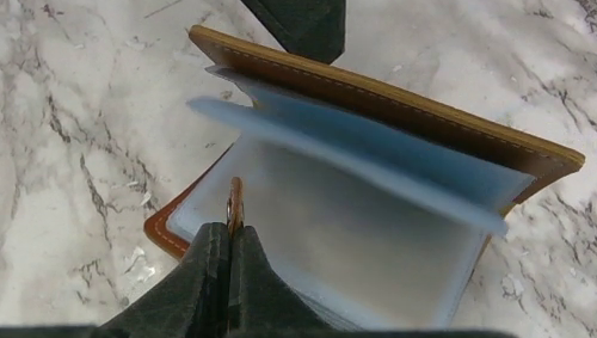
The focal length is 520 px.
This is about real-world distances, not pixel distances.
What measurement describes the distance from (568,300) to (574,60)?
0.100 metres

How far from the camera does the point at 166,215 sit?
0.205 metres

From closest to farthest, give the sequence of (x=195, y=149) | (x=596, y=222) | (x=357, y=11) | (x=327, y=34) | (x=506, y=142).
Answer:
(x=506, y=142)
(x=327, y=34)
(x=596, y=222)
(x=195, y=149)
(x=357, y=11)

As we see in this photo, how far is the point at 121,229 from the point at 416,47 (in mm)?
149

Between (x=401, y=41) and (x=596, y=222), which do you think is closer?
(x=596, y=222)

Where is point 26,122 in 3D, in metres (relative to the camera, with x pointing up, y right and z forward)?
(0.022, -0.129, 0.235)

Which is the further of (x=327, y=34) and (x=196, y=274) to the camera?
(x=327, y=34)

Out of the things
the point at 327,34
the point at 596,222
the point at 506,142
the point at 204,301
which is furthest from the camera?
the point at 596,222

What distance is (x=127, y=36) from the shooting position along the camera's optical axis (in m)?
0.251

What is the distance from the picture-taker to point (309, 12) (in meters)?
0.142

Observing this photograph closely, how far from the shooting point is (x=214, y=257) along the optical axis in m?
0.113

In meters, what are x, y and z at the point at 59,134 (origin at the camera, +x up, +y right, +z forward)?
(0.016, -0.111, 0.231)

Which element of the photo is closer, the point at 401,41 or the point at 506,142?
the point at 506,142

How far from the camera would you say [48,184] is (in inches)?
8.68

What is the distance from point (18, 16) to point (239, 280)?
24.1 centimetres

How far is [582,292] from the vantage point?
0.184 meters

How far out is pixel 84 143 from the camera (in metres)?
0.227

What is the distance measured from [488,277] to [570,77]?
0.301 ft

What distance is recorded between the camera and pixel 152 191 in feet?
0.703

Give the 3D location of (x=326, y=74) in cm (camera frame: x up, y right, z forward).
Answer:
(2.2, 0.6, 12.2)

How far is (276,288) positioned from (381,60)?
158 mm

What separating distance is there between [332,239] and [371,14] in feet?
0.397

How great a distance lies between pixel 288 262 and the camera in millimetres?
165
